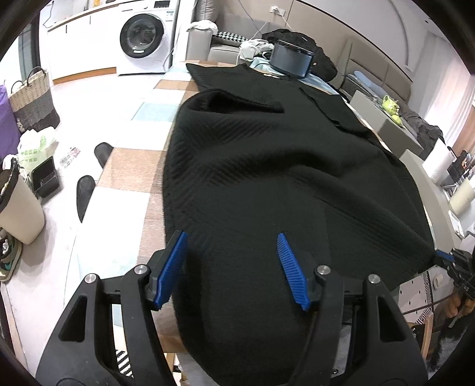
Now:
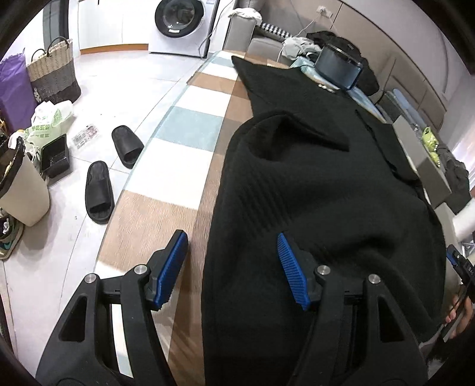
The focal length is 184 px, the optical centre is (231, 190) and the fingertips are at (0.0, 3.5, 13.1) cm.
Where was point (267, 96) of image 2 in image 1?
[211, 85]
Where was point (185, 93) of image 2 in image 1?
[151, 94]
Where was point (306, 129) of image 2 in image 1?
[238, 99]
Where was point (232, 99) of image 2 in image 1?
[186, 93]
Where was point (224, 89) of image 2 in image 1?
[180, 88]
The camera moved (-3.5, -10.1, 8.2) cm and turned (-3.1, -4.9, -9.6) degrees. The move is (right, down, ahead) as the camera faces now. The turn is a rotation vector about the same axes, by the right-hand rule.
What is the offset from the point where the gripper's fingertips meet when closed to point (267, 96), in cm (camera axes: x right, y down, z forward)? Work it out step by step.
In image 1: (211, 85)
Lens distortion: too large to triangulate
Depth ≈ 28.5 cm
Right of the camera ≈ 6.2 cm
Down from the camera ≈ -16.2 cm
From the fingertips = (right, down, depth) - fingertips = (6.2, -16.2, 28.5) - (0.0, 3.5, 13.1) = (6.2, -19.7, 15.4) cm
Is that point where the fingertips would close? no
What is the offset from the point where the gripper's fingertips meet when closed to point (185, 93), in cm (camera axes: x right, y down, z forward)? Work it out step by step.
In image 1: (151, 94)
Lens distortion: too large to triangulate
Depth ≈ 26.5 cm
Right of the camera ≈ -7.5 cm
Down from the camera ≈ -15.8 cm
From the fingertips = (right, down, depth) - fingertips = (-7.5, -15.8, 26.5) - (0.0, 3.5, 13.1) = (-7.5, -19.3, 13.4) cm
Is that point where the fingertips would close? no
